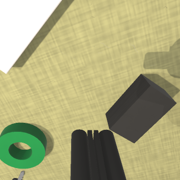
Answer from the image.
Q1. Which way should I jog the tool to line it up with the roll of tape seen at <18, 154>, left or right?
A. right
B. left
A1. B

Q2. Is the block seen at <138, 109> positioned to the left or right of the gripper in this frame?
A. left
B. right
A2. B

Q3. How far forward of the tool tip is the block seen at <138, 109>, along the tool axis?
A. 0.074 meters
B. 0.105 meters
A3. B

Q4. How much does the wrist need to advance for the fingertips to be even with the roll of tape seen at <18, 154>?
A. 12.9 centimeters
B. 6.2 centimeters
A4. A

